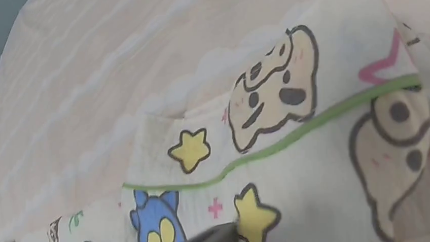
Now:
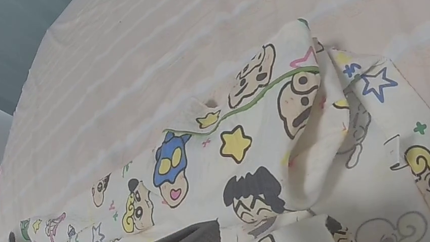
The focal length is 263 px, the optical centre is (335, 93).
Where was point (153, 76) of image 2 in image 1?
[112, 69]
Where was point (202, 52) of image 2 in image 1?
[179, 33]
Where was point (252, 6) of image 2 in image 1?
out of view
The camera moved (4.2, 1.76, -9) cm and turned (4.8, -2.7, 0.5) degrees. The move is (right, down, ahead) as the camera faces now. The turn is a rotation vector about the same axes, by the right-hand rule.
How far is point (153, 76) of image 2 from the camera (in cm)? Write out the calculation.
Match in image 1: (112, 69)
Lens distortion: too large to triangulate
Depth by eye ≈ 27.3 cm
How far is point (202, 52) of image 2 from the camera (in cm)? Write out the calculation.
Match in image 1: (179, 33)
Lens distortion: too large to triangulate
Depth by eye ≈ 25.8 cm
